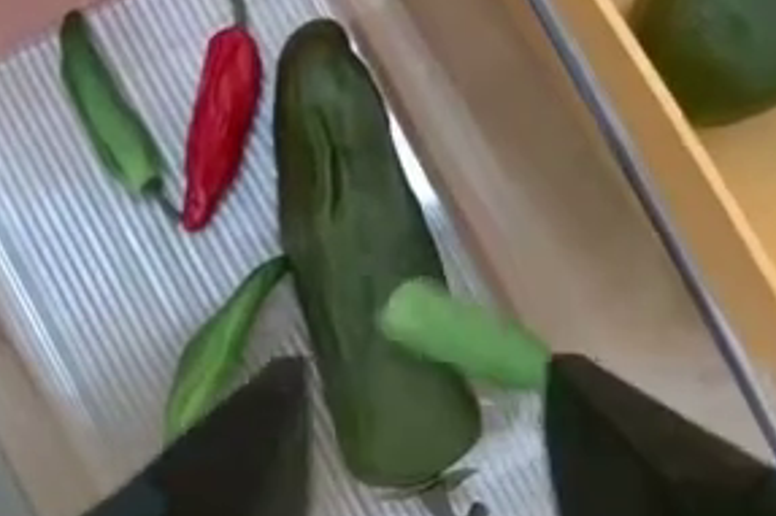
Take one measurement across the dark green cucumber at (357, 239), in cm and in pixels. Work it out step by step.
Real span ≈ 12.4 cm
Edges: (297, 30), (429, 490)
Apparent span = sqrt((429 - 297)^2 + (490 - 30)^2) = 479 px
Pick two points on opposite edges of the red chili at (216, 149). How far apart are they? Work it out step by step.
Real span ≈ 6.0 cm
Edges: (198, 230), (245, 19)
Apparent span = sqrt((245 - 198)^2 + (230 - 19)^2) = 216 px
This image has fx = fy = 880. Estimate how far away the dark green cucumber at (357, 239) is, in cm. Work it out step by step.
Depth = focal length * real span / apparent span = 880 * 12.4 / 479 = 22.8 cm
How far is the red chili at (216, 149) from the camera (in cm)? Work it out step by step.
Depth = focal length * real span / apparent span = 880 * 6.0 / 216 = 24.4 cm
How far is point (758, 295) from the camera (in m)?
0.180
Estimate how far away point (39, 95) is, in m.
0.251
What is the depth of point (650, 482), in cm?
7.5
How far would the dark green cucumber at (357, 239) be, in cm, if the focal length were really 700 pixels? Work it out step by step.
Depth = focal length * real span / apparent span = 700 * 12.4 / 479 = 18.1 cm
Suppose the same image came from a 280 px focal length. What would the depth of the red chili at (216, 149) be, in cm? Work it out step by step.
Depth = focal length * real span / apparent span = 280 * 6.0 / 216 = 7.8 cm
